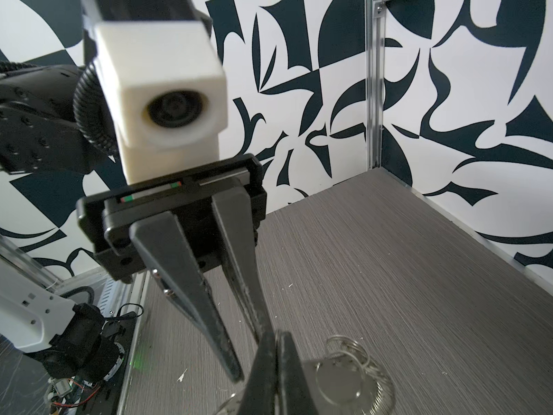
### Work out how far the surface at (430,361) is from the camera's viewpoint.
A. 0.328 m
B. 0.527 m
A

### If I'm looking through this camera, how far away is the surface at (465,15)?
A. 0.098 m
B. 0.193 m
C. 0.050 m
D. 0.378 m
D

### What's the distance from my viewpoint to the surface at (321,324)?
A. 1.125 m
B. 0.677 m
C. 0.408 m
C

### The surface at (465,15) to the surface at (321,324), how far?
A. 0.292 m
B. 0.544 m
B

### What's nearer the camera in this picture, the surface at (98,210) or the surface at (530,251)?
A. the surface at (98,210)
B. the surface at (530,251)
A

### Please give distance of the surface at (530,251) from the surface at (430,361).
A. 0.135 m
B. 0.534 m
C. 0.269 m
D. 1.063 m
C

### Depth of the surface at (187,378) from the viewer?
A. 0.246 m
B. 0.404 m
B

